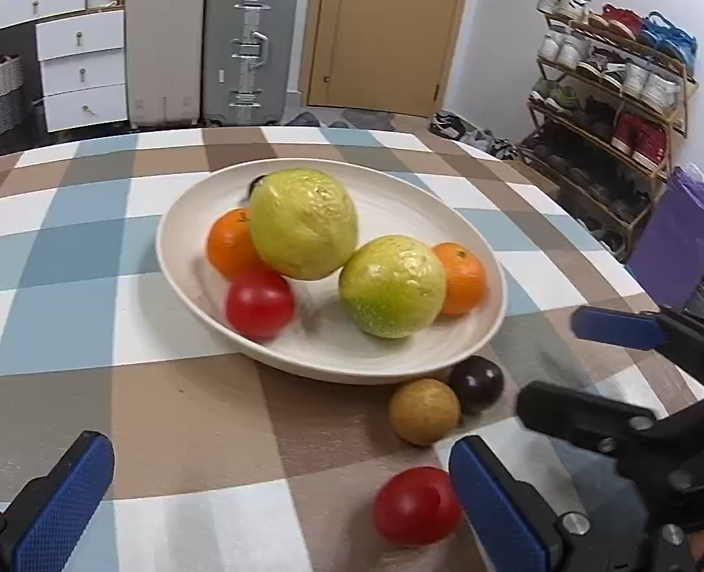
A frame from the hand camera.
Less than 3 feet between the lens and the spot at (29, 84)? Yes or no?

No.

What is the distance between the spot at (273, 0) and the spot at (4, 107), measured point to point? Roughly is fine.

4 feet.

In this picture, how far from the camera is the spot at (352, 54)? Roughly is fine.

7 feet.

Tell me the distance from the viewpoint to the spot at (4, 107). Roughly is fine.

4 feet.

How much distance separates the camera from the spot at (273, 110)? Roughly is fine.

6 feet.

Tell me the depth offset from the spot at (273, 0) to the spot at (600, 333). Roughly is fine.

-4 feet.

